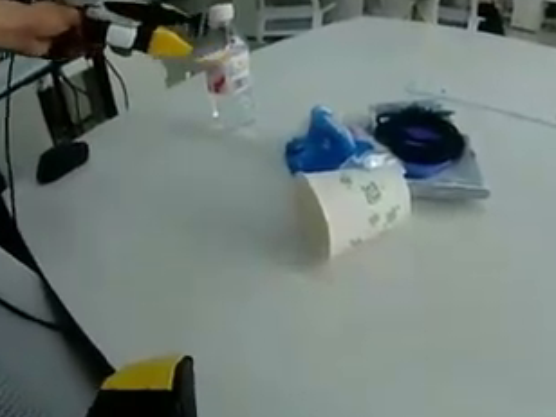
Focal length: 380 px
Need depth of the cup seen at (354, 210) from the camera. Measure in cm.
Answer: 29.0 centimetres.
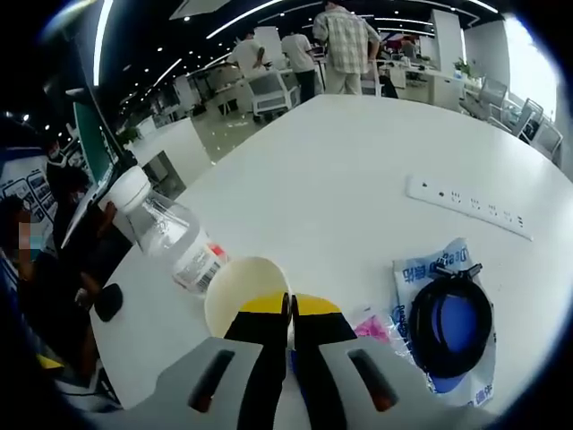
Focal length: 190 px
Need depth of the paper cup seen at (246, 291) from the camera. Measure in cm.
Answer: 13.0 centimetres.
